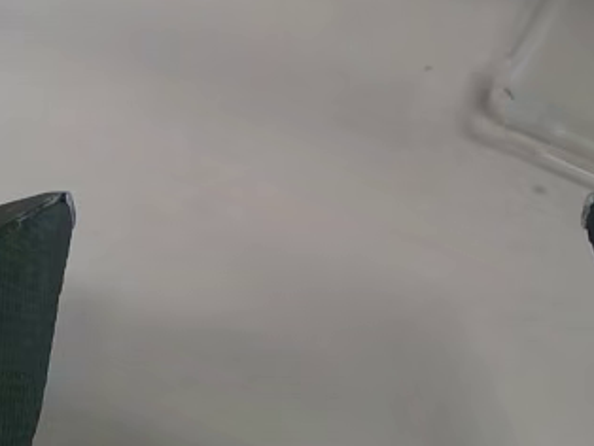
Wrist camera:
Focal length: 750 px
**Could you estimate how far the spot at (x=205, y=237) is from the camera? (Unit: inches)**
6.9

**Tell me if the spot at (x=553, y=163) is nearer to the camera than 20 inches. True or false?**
true

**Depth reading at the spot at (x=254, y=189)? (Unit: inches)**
7.3

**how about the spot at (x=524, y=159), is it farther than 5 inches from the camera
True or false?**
true

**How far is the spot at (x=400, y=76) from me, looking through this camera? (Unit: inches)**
8.1

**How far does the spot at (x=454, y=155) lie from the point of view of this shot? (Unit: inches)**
7.5

